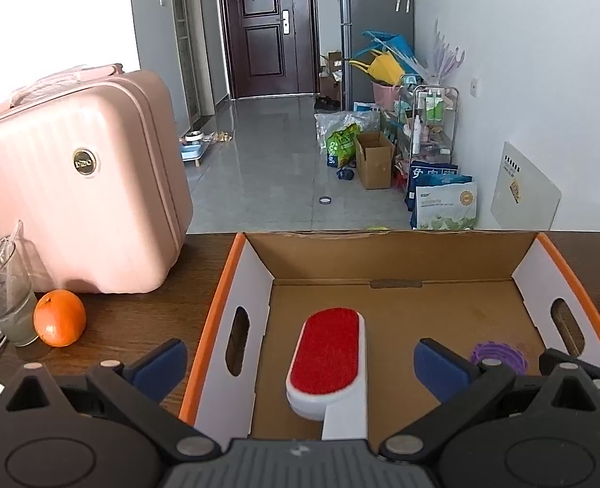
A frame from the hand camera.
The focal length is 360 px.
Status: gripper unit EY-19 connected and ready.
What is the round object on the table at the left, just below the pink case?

It looks like an orange fruit.

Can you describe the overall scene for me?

A gripper with dark blue pads reaches over a wooden table holding an open cardboard box, a pink case, an orange fruit and a glass. Behind the table is a room with a shiny grey floor, a dark door, and a cluster of household items along the right side.

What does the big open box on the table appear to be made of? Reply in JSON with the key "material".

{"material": "cardboard"}

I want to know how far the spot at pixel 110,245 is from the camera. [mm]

328 millimeters.

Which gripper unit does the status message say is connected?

Unit EY-19

